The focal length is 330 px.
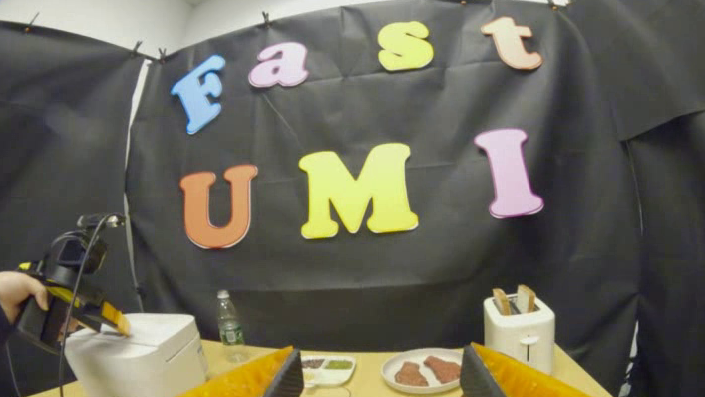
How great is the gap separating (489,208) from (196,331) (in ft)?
2.815

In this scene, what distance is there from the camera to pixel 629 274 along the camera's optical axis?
2.314 ft

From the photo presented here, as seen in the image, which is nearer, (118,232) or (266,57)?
(118,232)

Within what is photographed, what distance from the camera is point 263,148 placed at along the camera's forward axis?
1051 millimetres

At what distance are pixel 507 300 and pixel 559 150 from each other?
1.943 ft

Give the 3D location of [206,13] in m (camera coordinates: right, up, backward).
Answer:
(-0.830, 1.186, -1.361)

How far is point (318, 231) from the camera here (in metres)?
0.984

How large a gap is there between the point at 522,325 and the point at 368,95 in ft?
2.933

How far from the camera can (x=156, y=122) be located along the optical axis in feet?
3.514

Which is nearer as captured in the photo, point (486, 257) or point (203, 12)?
point (486, 257)

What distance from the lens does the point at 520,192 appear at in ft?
2.800

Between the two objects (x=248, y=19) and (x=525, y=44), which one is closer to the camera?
(x=525, y=44)

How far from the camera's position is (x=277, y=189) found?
1022 millimetres

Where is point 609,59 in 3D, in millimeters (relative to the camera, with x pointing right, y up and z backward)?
(869, 592, -741)

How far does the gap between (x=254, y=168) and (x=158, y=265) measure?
0.531 meters

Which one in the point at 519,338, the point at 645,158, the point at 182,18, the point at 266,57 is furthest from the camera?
the point at 182,18

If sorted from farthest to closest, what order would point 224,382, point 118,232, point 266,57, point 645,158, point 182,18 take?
point 182,18 > point 266,57 > point 118,232 > point 645,158 > point 224,382

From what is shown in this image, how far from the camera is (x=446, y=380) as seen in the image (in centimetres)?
55.4

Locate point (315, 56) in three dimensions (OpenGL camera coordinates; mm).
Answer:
(-148, 611, -1099)

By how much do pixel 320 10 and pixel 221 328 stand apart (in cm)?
134.9

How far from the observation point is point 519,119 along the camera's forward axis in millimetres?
892

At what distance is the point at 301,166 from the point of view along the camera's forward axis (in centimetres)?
103.2

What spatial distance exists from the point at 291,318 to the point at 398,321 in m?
0.336
